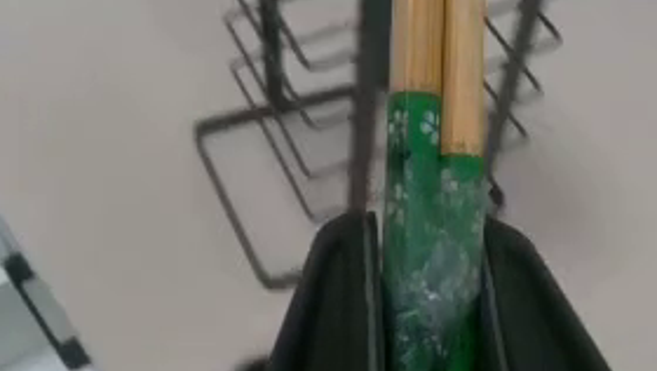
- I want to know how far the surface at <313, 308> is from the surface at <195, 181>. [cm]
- Around 35.9 centimetres, point to point.
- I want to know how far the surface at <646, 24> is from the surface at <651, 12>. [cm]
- Around 1.5 centimetres, point to point.
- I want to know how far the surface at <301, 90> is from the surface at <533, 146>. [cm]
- Around 16.3 centimetres, point to point.
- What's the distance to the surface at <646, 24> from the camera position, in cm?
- Its depth is about 61.5 centimetres.
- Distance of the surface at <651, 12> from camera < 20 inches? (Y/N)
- N
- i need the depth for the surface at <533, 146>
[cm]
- 52.7 centimetres.
